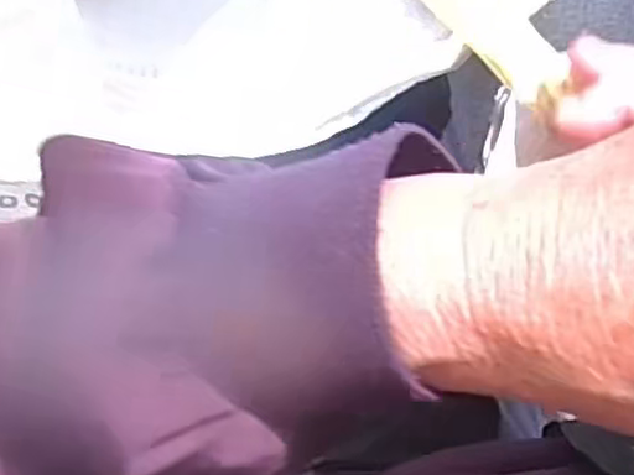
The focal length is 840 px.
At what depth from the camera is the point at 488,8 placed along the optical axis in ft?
1.12

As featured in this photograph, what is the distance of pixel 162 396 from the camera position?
0.17 m

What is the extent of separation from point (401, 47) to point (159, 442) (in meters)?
0.23

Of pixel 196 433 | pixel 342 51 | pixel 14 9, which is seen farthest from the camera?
pixel 14 9

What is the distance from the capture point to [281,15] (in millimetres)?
374

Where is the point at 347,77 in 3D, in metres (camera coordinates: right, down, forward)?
(0.013, -0.068, 0.358)

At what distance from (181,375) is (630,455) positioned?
172 mm

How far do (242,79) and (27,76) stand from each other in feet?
0.83

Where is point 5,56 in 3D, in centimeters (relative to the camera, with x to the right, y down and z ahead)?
(-18.9, -11.2, 53.7)

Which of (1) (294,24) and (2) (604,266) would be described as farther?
(1) (294,24)

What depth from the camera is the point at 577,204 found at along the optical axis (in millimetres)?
148

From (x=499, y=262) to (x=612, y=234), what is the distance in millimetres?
21

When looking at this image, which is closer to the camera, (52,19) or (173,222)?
(173,222)

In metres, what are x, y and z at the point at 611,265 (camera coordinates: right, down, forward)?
(0.050, 0.005, 0.139)

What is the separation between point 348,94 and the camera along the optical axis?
0.36 metres

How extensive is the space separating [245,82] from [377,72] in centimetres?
5.7

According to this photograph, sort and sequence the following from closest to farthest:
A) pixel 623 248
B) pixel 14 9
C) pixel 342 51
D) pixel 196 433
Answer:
pixel 623 248, pixel 196 433, pixel 342 51, pixel 14 9

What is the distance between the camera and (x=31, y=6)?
1.796 ft

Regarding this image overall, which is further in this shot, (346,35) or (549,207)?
(346,35)

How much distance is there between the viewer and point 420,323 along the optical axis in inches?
6.21

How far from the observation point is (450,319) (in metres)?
0.15

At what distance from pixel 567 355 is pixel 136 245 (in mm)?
87

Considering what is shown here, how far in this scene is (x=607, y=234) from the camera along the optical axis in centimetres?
14.0
